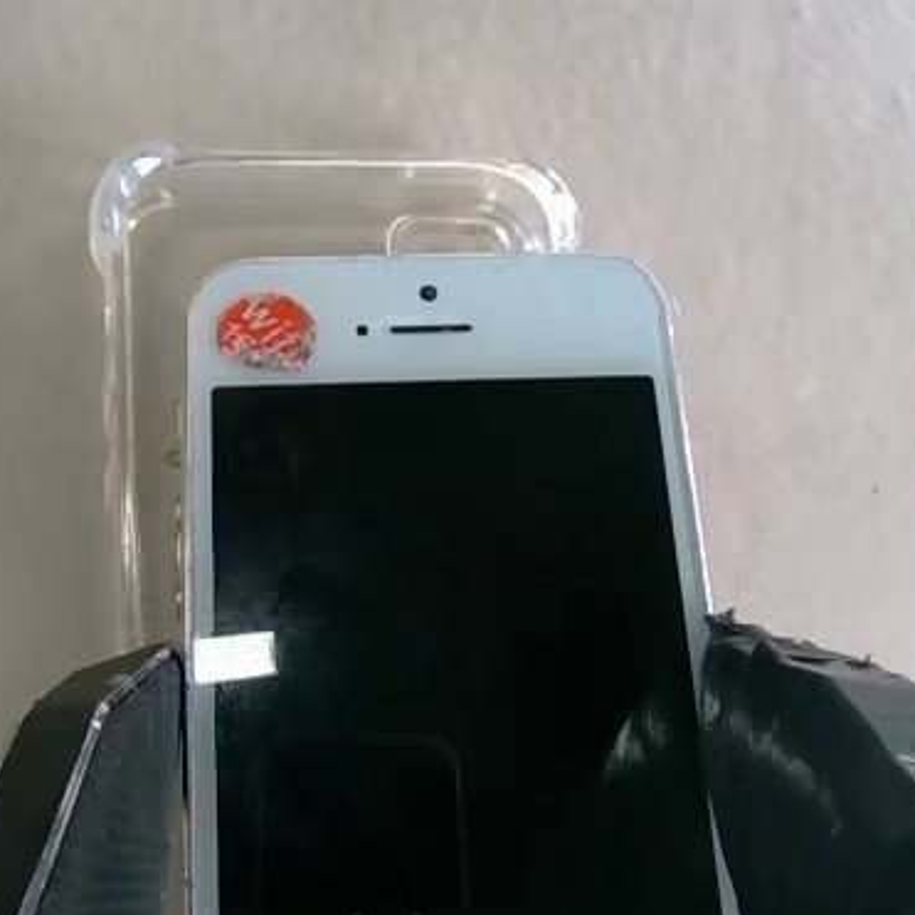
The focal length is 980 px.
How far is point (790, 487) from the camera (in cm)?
13.2
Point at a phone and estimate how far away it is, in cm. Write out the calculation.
Pixel: (403, 499)
Endpoints: (192, 726), (697, 716)
Apparent size = √((697 − 192)² + (726 − 716)²) = 505 px
True size ≈ 5.2 cm
Depth = focal length × true size / apparent size = 980 × 5.2 / 505 = 10.1 cm
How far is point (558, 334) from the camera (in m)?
0.112
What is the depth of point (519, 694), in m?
0.099
